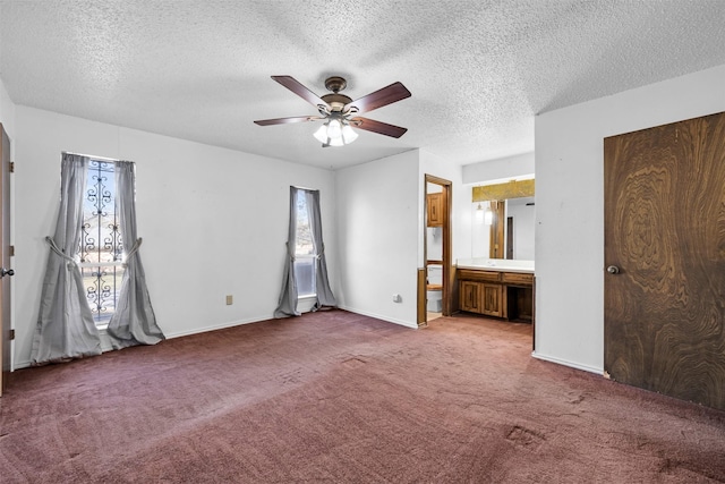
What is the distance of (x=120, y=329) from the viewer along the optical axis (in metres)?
3.48

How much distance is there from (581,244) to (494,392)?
155cm

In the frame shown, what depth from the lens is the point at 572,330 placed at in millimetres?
2971

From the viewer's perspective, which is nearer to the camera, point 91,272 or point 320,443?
point 320,443

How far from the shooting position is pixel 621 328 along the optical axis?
2637mm

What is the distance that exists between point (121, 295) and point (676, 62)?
5254 millimetres

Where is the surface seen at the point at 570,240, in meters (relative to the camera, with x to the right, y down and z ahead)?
(1.91, -0.01, 2.98)

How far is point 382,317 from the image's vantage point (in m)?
4.78

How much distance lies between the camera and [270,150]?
14.4 feet

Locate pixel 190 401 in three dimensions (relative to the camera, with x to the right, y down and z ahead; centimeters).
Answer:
(-124, 115, 234)

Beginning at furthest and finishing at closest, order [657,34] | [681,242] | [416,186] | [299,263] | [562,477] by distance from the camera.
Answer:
[299,263]
[416,186]
[681,242]
[657,34]
[562,477]

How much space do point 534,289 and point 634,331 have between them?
0.84 m

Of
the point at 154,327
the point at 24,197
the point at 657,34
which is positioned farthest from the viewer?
the point at 154,327

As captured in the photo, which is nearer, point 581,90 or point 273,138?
point 581,90

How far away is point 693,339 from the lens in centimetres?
231

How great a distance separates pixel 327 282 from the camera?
5.41m

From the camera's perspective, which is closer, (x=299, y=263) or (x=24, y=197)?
(x=24, y=197)

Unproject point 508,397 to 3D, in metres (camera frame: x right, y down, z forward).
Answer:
(1.08, 1.15, 2.41)

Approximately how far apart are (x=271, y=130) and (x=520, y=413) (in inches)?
137

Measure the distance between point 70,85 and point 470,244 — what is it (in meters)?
5.23

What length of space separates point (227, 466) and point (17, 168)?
3359 mm

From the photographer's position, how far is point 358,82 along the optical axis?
249 centimetres

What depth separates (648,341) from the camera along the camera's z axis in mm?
2500
